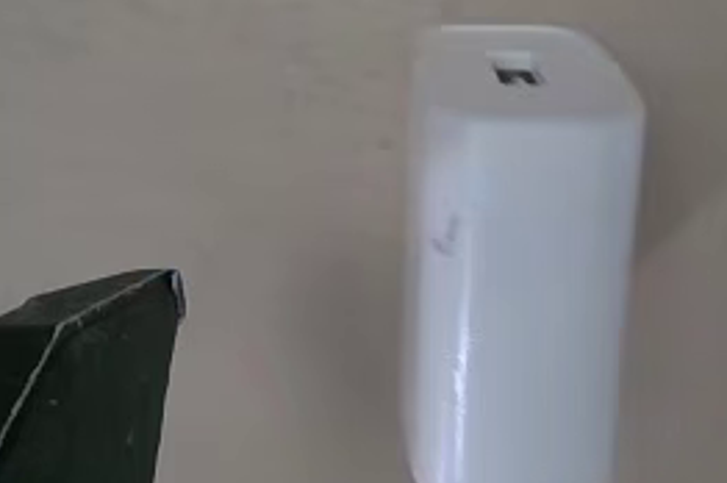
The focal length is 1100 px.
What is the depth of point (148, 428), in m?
0.096
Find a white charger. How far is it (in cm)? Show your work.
Location: (525, 112)
Opposite edges: (406, 277), (628, 284)
Apparent size = √((628 - 406)² + (284 - 277)²) = 222 px
Actual size ≈ 2.4 cm
Distance = focal length × actual size / apparent size = 1100 × 2.4 / 222 = 11.9 cm
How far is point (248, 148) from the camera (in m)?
0.144
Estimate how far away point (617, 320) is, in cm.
12.1
